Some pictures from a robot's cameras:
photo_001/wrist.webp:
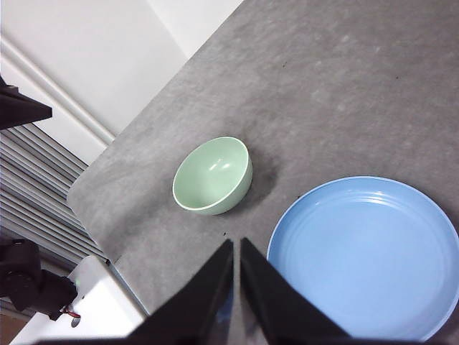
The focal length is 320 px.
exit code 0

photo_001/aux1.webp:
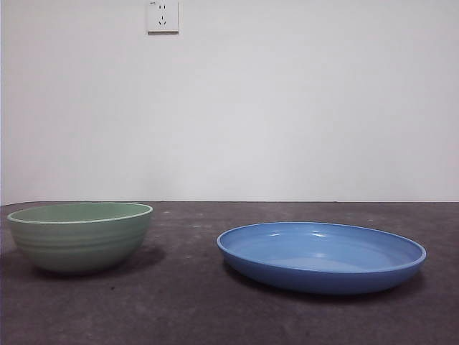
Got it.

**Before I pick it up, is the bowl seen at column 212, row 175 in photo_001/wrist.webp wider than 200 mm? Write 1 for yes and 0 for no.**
0

